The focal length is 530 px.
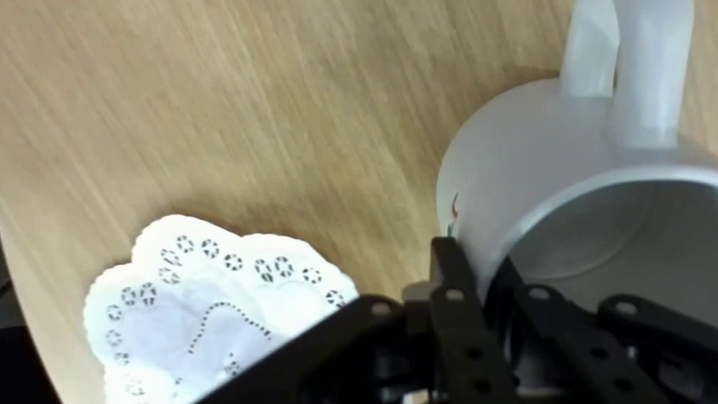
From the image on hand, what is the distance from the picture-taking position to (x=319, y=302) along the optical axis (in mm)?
281

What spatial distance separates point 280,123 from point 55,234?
17.2cm

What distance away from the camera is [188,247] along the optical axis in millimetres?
296

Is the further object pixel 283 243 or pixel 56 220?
pixel 56 220

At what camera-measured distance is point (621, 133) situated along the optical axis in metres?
0.138

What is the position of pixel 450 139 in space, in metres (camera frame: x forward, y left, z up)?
(0.243, -0.042, 0.029)

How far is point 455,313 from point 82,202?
0.270 meters

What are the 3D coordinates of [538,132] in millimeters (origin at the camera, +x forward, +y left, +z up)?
(160, -55, 21)

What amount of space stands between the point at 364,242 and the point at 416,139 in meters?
0.062

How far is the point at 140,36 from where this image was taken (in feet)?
0.869

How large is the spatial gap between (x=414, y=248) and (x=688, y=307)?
12.3 cm

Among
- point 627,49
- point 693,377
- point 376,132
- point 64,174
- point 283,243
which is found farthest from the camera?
point 64,174

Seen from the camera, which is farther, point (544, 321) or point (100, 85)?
point (100, 85)

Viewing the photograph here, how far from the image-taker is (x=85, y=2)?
26.6 centimetres

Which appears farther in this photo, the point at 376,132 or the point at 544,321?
the point at 376,132

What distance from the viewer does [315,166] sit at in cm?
26.5

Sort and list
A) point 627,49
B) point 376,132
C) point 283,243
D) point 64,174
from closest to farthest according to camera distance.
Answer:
point 627,49 < point 376,132 < point 283,243 < point 64,174

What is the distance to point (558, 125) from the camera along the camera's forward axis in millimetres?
158

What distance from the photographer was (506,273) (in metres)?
0.140

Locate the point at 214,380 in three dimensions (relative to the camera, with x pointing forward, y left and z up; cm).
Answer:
(31.2, 8.6, -10.6)

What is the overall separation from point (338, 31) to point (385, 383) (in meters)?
0.167

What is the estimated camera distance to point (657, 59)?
0.425ft

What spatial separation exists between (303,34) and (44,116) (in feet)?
0.533
